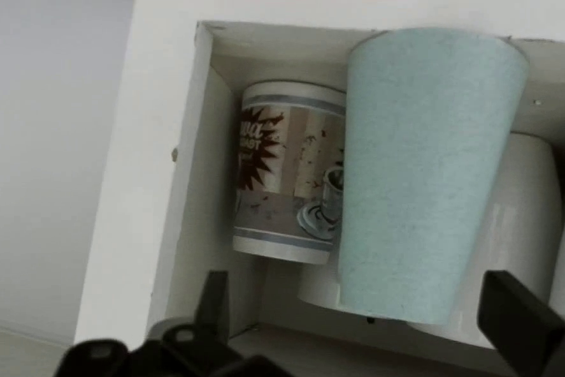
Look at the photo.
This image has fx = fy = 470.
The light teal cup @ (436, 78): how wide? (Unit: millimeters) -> 70 millimeters
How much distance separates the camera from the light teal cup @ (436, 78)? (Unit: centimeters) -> 20.5 centimeters
